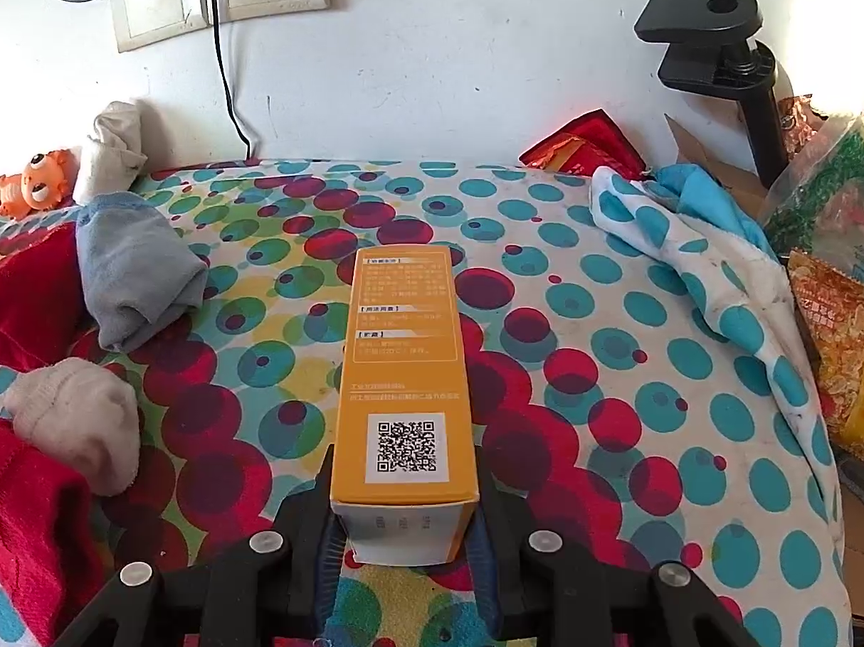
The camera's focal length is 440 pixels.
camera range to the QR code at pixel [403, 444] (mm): 92
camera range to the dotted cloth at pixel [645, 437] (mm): 144
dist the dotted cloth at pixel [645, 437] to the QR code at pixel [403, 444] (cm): 10.5
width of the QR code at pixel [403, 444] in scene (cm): 1.7
